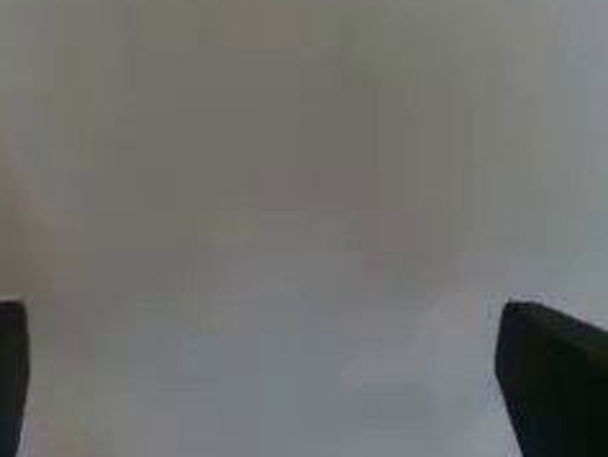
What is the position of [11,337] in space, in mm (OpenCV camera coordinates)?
(-39, 14, 106)

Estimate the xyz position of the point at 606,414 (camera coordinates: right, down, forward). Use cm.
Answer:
(3.0, 1.9, 9.0)

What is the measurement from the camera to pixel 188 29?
10.3 cm

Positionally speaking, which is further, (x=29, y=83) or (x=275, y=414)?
(x=275, y=414)

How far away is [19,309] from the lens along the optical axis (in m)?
0.11

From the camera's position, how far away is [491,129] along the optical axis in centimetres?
11.7

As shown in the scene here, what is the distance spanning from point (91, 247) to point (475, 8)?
59mm

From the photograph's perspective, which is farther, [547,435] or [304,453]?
[304,453]

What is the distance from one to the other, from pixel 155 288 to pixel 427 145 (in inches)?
1.64

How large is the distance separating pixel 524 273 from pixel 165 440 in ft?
0.19

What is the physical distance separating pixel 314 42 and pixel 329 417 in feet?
0.18

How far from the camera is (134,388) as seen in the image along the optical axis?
11.7 centimetres

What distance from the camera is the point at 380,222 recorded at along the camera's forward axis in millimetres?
118

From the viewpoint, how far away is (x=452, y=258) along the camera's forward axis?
4.82 inches

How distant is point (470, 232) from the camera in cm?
12.2

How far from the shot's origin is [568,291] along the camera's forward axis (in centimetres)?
12.9

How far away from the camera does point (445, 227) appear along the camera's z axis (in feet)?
0.40

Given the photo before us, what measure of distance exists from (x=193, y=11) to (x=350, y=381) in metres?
0.06

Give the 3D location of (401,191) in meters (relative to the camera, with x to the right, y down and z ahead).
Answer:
(0.013, -0.005, 0.117)

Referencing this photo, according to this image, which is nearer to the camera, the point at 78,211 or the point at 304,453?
the point at 78,211

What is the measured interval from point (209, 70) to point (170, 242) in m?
0.02
